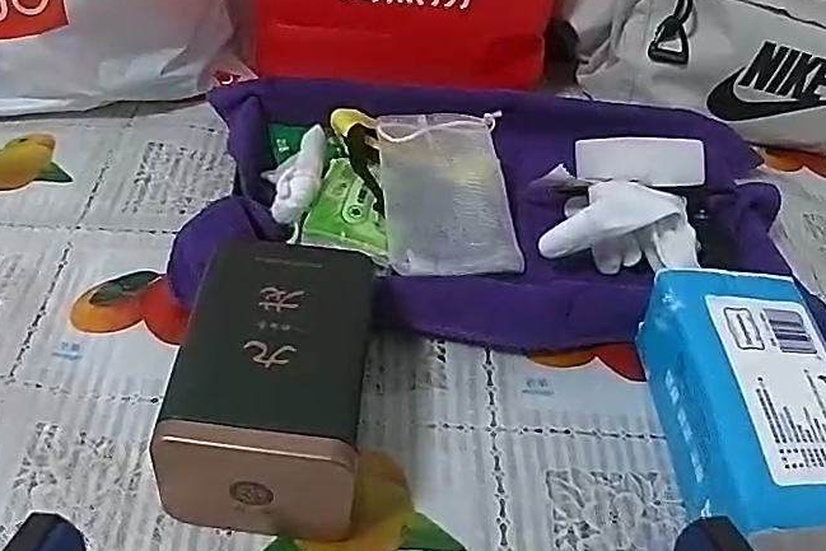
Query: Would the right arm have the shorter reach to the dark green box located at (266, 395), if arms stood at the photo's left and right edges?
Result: no
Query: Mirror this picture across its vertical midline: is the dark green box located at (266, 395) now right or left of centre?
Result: right
